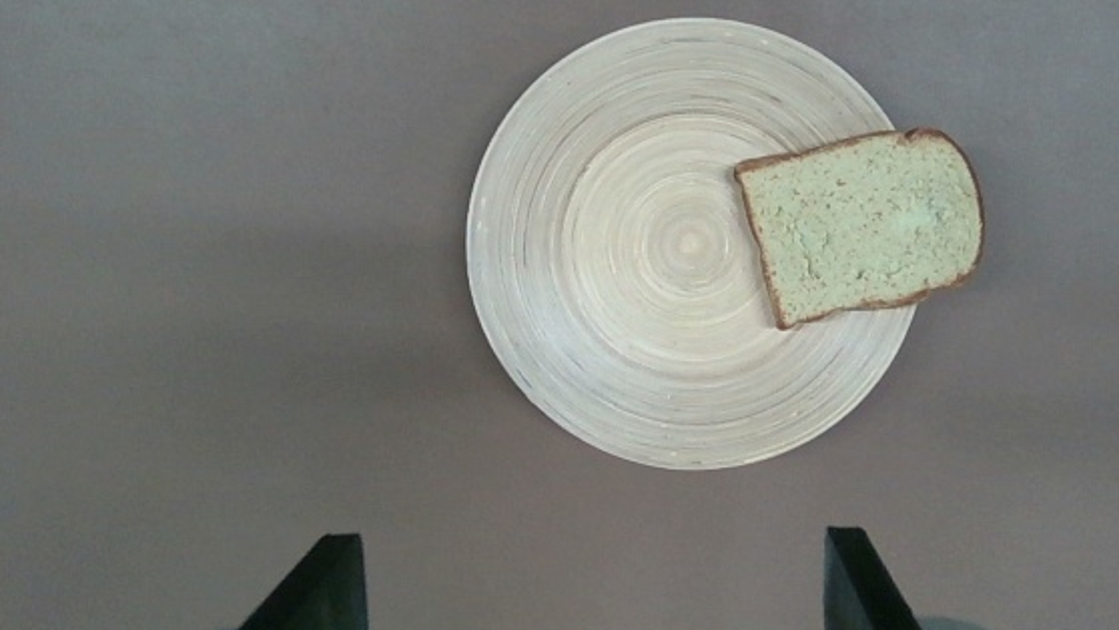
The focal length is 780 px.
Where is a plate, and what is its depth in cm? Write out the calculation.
Position in the image: (644, 263)
Edge pixels: (652, 22), (717, 468)
Apparent size = sqrt((717 - 652)^2 + (468 - 22)^2) = 451 px
Actual size ≈ 29.9 cm
Depth = focal length * actual size / apparent size = 780 * 29.9 / 451 = 51.7 cm
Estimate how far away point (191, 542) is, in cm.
59.2
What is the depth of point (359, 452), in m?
0.579
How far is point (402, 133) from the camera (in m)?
0.543
